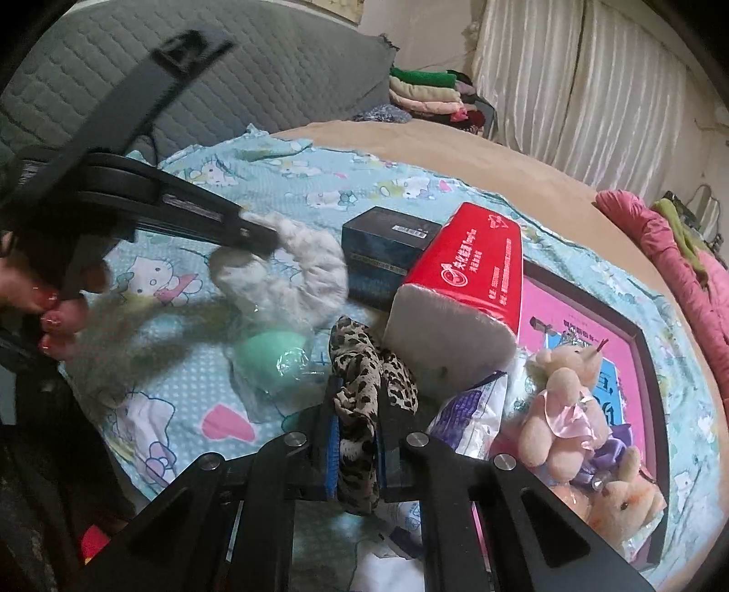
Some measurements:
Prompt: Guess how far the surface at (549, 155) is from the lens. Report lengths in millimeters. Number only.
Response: 1906

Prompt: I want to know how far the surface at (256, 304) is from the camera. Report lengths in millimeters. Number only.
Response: 173

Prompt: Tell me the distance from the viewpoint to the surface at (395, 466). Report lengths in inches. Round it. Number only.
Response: 3

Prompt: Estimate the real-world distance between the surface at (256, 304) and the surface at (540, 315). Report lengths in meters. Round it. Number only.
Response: 0.28

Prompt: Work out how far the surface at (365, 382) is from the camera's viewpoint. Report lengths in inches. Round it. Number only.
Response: 4

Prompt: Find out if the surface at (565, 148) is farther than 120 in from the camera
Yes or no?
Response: No.

